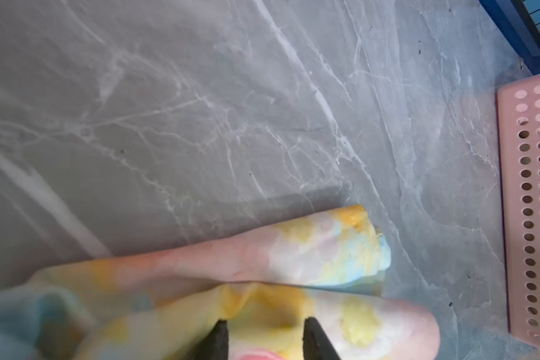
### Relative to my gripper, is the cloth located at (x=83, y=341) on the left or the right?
Left.

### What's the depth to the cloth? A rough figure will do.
Approximately 7 cm.

